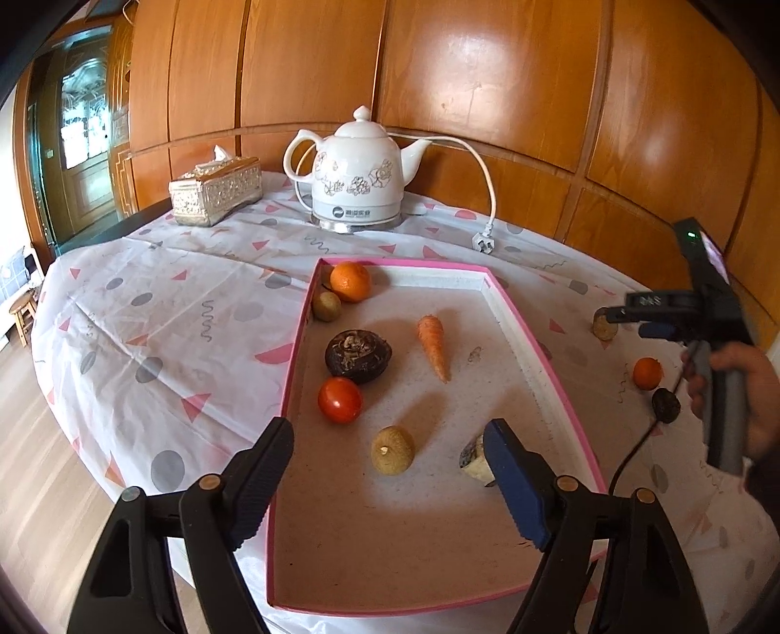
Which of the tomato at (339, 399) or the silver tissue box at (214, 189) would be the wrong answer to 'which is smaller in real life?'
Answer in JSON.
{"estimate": "the silver tissue box"}
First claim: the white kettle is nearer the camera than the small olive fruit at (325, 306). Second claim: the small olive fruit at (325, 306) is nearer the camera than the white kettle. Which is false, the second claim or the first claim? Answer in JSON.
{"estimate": "the first claim"}
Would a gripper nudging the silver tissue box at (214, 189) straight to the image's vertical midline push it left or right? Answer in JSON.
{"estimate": "right"}
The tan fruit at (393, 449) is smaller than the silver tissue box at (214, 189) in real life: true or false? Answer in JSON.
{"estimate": "true"}
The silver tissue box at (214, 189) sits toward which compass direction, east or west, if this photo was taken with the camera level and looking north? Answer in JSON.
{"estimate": "west"}
